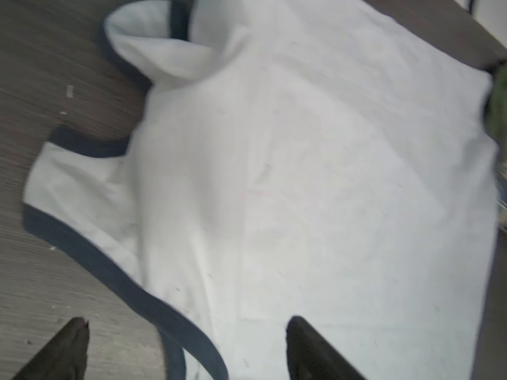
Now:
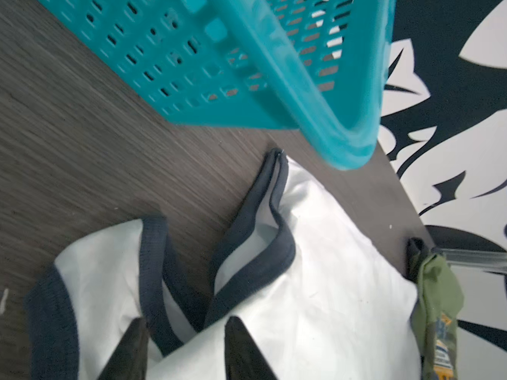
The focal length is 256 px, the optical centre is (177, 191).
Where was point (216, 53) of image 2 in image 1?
out of view
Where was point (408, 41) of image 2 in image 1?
out of view
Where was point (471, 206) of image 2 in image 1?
out of view
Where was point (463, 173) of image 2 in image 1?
out of view
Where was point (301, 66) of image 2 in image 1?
out of view
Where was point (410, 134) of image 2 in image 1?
out of view
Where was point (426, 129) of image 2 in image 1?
out of view
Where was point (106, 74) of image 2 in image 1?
out of view
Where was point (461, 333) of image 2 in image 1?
out of view
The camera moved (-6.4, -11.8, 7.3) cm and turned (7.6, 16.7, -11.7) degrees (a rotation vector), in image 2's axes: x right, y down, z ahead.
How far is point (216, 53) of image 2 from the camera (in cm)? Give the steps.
Match in image 1: out of view, so can't triangulate
Depth by eye ≈ 9.9 cm
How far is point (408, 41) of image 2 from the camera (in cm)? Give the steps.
Match in image 1: out of view, so can't triangulate
Depth by eye ≈ 33.8 cm
